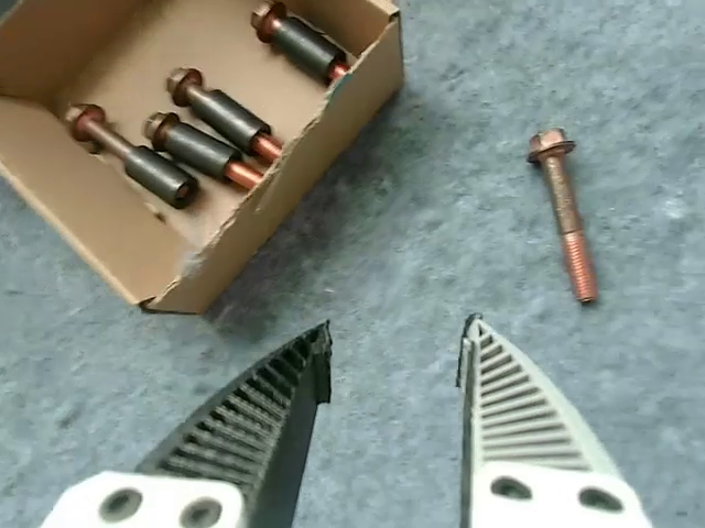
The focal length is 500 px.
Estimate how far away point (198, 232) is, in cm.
24.3
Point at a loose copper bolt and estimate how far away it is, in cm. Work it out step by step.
Location: (564, 215)
Edge pixels: (547, 130), (573, 292)
Span in the image = sqrt((573 - 547)^2 + (292 - 130)^2) = 164 px
Actual span: about 7.0 cm
Depth = focal length * actual span / span in the image = 500 * 7.0 / 164 = 21.3 cm
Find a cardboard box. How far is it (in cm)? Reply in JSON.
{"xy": [274, 197], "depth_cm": 21.1}
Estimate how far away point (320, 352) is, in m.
0.12
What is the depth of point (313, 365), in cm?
11.7
